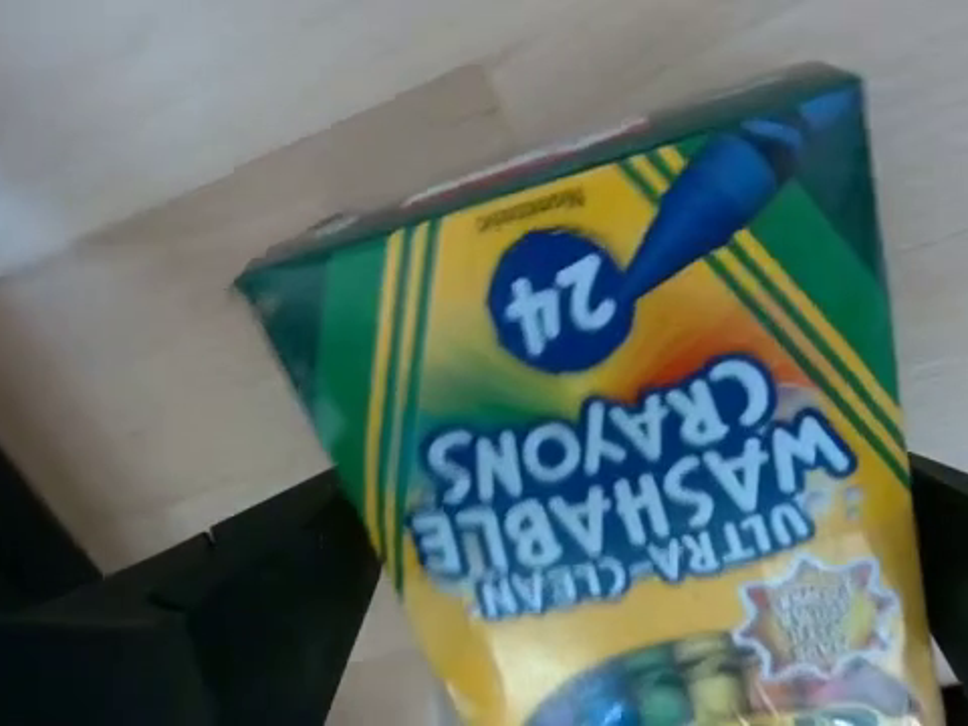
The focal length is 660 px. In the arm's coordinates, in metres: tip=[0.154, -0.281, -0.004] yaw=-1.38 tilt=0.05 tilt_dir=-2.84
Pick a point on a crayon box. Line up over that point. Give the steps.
Crayon box: pixel (616, 404)
Spot straight below the gripper: (622, 484)
Error right in the picture ≈ -0.004 m
Error up in the picture ≈ 0.026 m
Picture right, in the arm's axes = (cos(yaw), sin(yaw)) = (cos(-1.38), sin(-1.38)) = (0.190, -0.982)
Picture up, in the arm's axes = (-sin(yaw), cos(yaw)) = (0.982, 0.190)
Move = error right × picture right + error up × picture up = -0.004 × (0.190, -0.982) + 0.026 × (0.982, 0.190) = (0.025, 0.009) m
Goal = tip + move = (0.154, -0.281) + (0.025, 0.009) = (0.179, -0.272) m
Length of the move = √(0.025² + 0.009²) = 0.027 m
Lined up before the move (within 0.02 m)? 0.027 ≥ 0.02, so no
